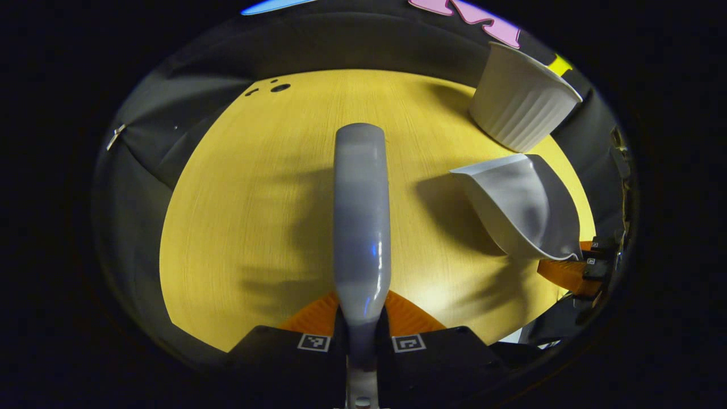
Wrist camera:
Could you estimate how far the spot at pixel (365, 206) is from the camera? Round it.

0.11 m.

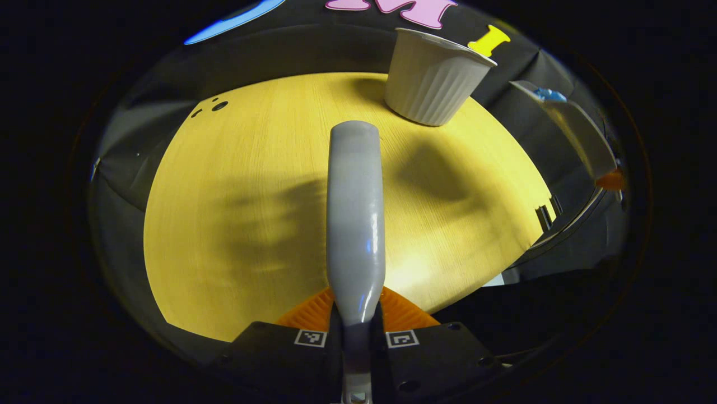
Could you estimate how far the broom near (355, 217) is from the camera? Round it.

0.11 m.

